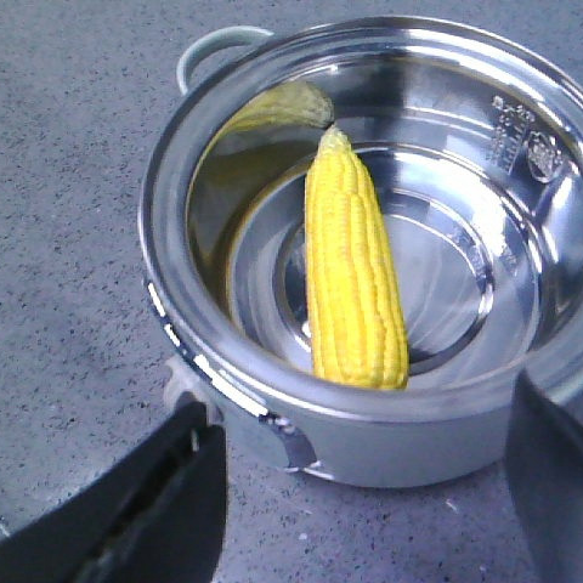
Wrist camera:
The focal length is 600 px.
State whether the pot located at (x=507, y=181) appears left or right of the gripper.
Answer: right
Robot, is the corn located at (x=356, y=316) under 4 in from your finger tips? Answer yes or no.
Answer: no
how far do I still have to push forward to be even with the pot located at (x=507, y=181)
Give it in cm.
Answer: about 26.1 cm
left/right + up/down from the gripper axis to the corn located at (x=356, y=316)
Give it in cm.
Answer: left 0.2 cm, down 5.0 cm
